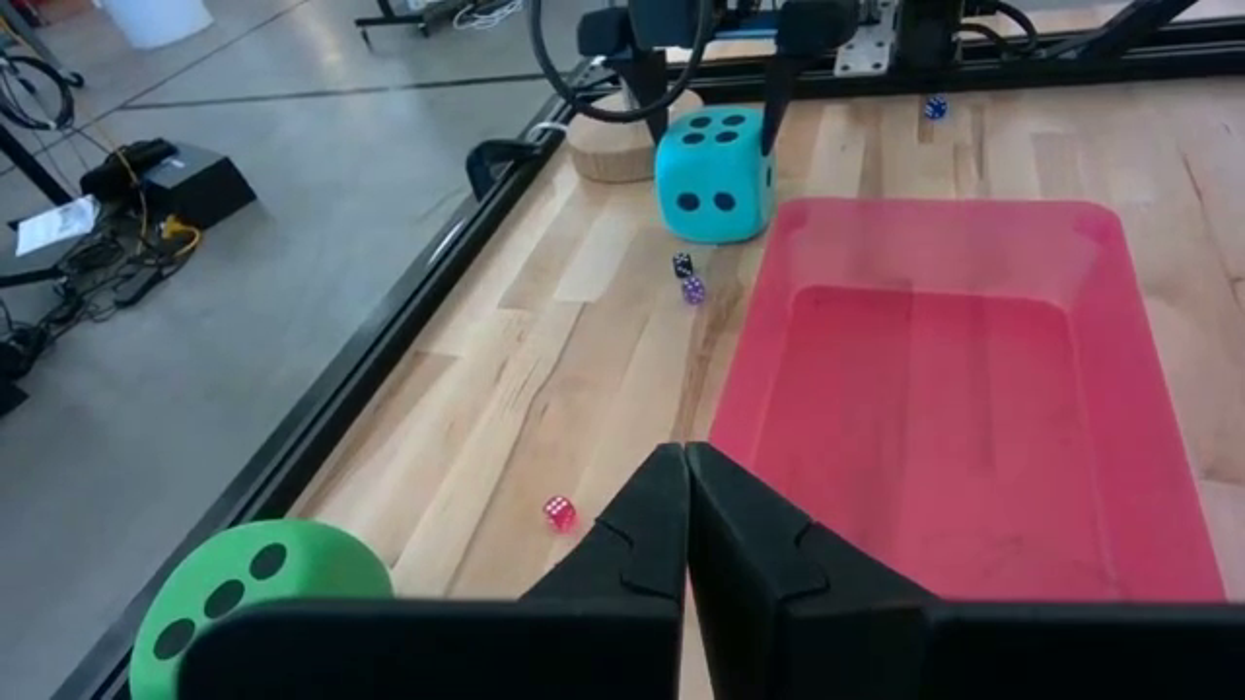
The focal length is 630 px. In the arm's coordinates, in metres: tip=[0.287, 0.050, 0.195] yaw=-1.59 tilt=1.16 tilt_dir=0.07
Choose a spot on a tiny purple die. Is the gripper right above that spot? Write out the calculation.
Tiny purple die: at (693, 288)
Where the gripper would land: below the picture
Gap right in the picture ≈ -0.004 m
Gap up in the picture ≈ 0.298 m
Picture right, in the arm's axes = (cos(yaw), sin(yaw)) = (cos(-1.59), sin(-1.59)) = (-0.019, -1.000)
Picture up, in the arm's axes = (-sin(yaw), cos(yaw)) = (1.000, -0.019)
Move = gap right · picture right + gap up · picture up = -0.004 · (-0.019, -1.000) + 0.298 · (1.000, -0.019) = (0.298, -0.002) m
New position = tip + move = (0.287, 0.050) + (0.298, -0.002) = (0.585, 0.048) m
Length of the move = √(0.298² + (-0.002)²) = 0.298 m
Lined up (within 0.02 m)? 0.298 ≥ 0.02, so no
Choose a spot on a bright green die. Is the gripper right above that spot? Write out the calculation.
Bright green die: at (275, 560)
Where the gripper would land: below the picture
Gap right in the picture ≈ -0.198 m
Gap up in the picture ≈ 0.070 m
Picture right, in the arm's axes = (cos(yaw), sin(yaw)) = (cos(-1.59), sin(-1.59)) = (-0.019, -1.000)
Picture up, in the arm's axes = (-sin(yaw), cos(yaw)) = (1.000, -0.019)
Move = gap right · picture right + gap up · picture up = -0.198 · (-0.019, -1.000) + 0.070 · (1.000, -0.019) = (0.074, 0.197) m
New position = tip + move = (0.287, 0.050) + (0.074, 0.197) = (0.361, 0.247) m
Length of the move = √(0.074² + 0.197²) = 0.210 m
Lined up (within 0.02 m)? 0.210 ≥ 0.02, so no
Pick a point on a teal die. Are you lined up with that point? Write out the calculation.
Teal die: at (714, 172)
Where the gripper would land: below the picture
Gap right in the picture ≈ 0.024 m
Gap up in the picture ≈ 0.360 m
Picture right, in the arm's axes = (cos(yaw), sin(yaw)) = (cos(-1.59), sin(-1.59)) = (-0.019, -1.000)
Picture up, in the arm's axes = (-sin(yaw), cos(yaw)) = (1.000, -0.019)
Move = gap right · picture right + gap up · picture up = 0.024 · (-0.019, -1.000) + 0.360 · (1.000, -0.019) = (0.360, -0.031) m
New position = tip + move = (0.287, 0.050) + (0.360, -0.031) = (0.647, 0.019) m
Length of the move = √(0.360² + (-0.031)²) = 0.361 m
Lined up (within 0.02 m)? 0.361 ≥ 0.02, so no
